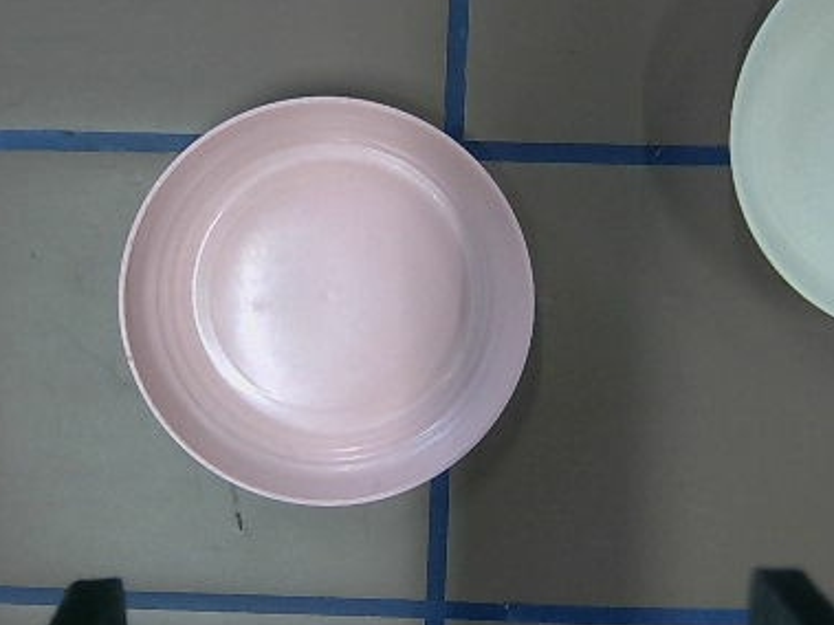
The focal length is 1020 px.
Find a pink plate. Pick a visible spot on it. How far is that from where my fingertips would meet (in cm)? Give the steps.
Where the fingertips would meet: at (430, 596), depth ≈ 16.0 cm
Pink plate: at (326, 298), depth ≈ 51.6 cm
Forward = object depth − fingertip depth = 51.6 − 16.0 = 35.6 cm
Right of the fingertips ≈ -2.5 cm
Down from the fingertips ≈ -2.3 cm
Straight-line distance = √(forward² + right² + down²) = √(35.6² + (-2.5)² + (-2.3)²) = 35.8 cm
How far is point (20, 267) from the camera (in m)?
0.520
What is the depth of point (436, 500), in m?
0.529
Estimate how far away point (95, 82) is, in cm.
50.9
